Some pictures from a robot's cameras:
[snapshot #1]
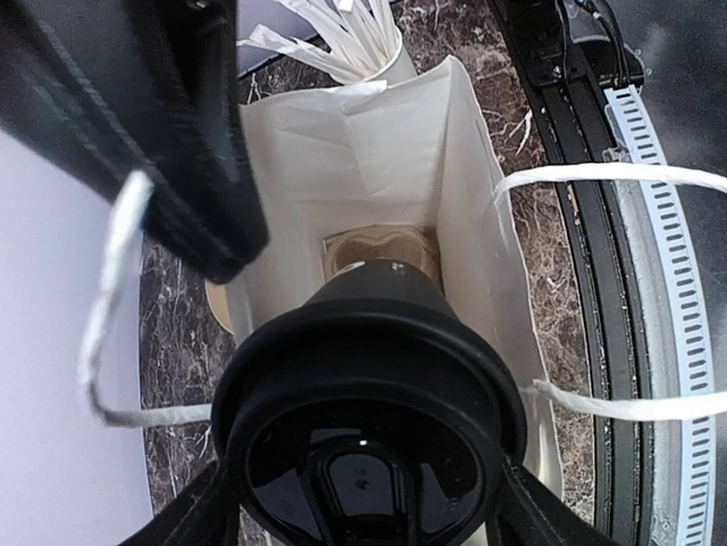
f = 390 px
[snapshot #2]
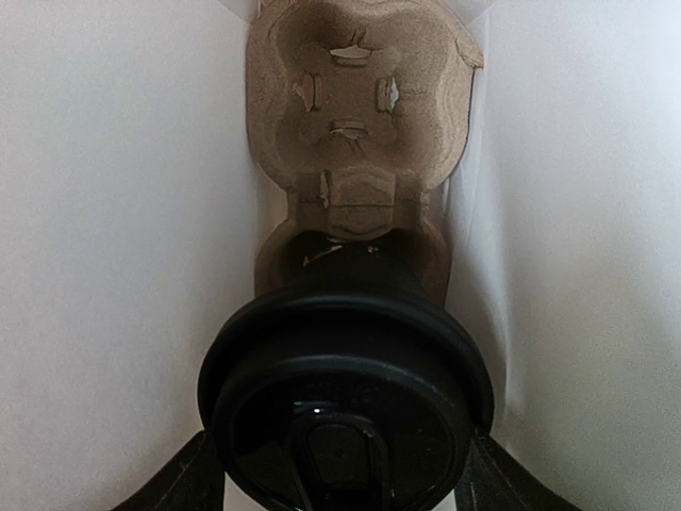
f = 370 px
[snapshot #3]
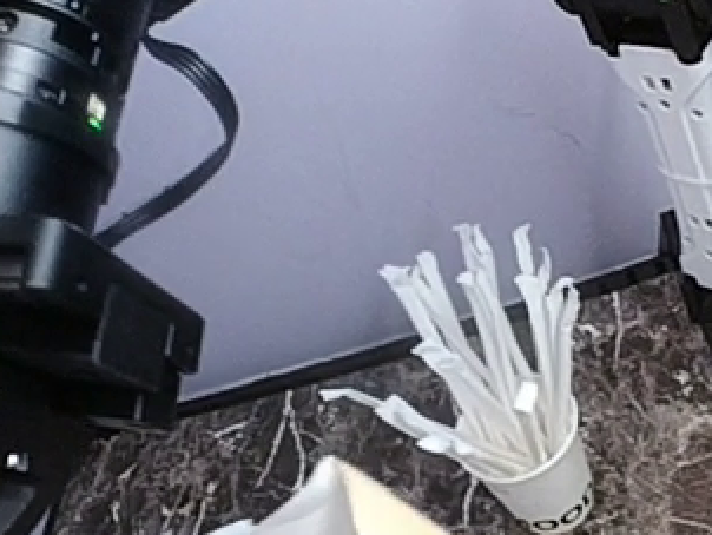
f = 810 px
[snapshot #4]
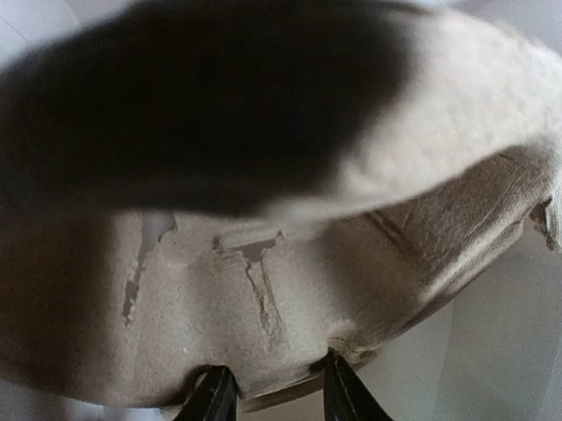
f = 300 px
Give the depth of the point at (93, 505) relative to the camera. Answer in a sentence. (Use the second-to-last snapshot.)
That's 83.5 cm.
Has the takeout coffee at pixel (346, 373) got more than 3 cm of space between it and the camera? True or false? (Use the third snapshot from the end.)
true
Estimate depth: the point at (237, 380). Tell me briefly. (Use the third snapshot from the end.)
Somewhere near 7.7 cm.
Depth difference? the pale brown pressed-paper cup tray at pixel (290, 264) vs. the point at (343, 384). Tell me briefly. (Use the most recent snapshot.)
Close to 2.6 cm.
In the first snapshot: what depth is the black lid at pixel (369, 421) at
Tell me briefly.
Estimated at 7.8 cm.
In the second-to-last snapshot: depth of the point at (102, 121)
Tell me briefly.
Maybe 17.4 cm.
